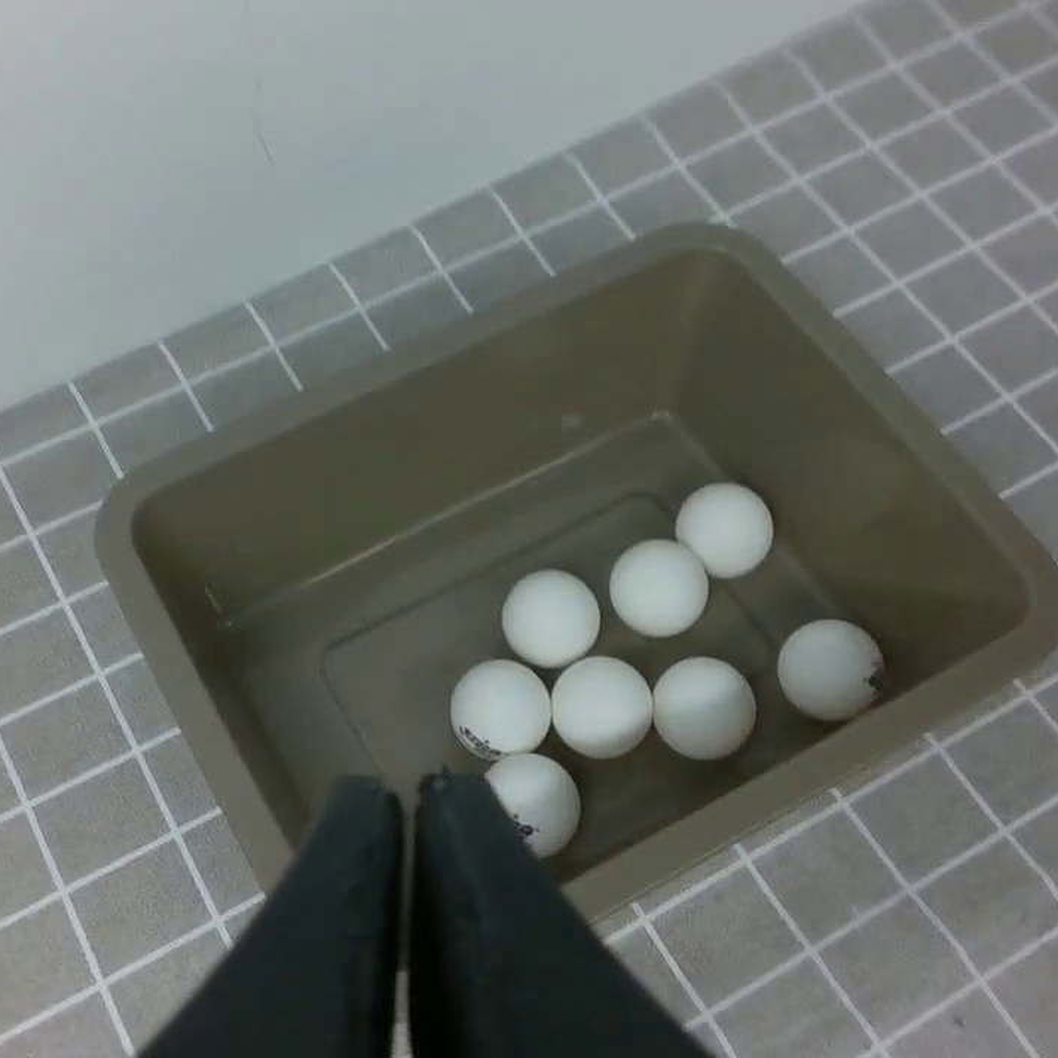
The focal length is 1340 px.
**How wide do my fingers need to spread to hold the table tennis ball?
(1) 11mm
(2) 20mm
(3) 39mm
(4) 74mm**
3

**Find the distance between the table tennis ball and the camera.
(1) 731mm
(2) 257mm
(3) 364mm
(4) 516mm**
4

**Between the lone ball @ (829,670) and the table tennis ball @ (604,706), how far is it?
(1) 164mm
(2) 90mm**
2

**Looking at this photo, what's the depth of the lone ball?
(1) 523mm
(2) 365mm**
1

